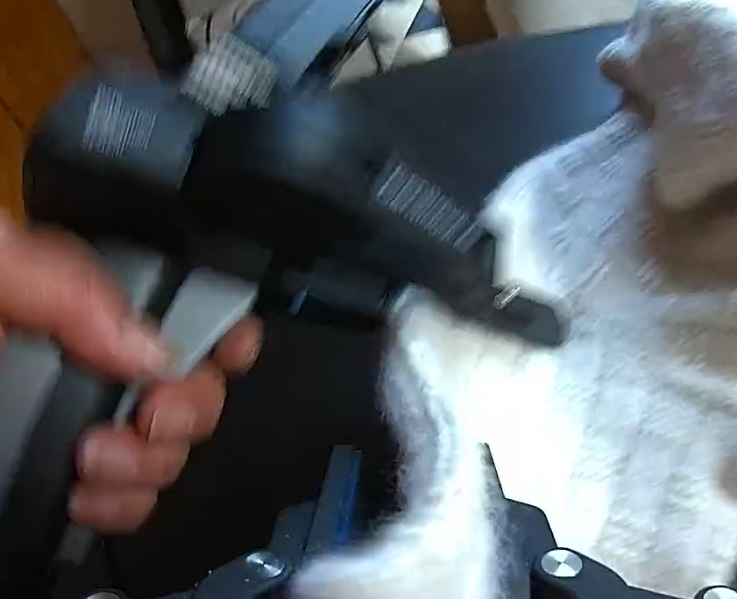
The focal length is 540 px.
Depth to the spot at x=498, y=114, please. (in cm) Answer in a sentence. The spot at x=498, y=114 has a depth from the camera of 36.1 centimetres.
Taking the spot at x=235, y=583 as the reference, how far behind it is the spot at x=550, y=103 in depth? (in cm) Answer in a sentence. The depth offset of the spot at x=550, y=103 relative to the spot at x=235, y=583 is 27.1 centimetres.
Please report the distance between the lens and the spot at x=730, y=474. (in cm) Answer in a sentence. The distance between the lens and the spot at x=730, y=474 is 12.8 centimetres.
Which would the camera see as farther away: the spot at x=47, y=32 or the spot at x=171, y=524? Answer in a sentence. From the camera's viewpoint, the farther of the spot at x=47, y=32 and the spot at x=171, y=524 is the spot at x=47, y=32.
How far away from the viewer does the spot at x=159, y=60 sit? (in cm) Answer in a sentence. Judging by eye, the spot at x=159, y=60 is 116.5 centimetres from the camera.
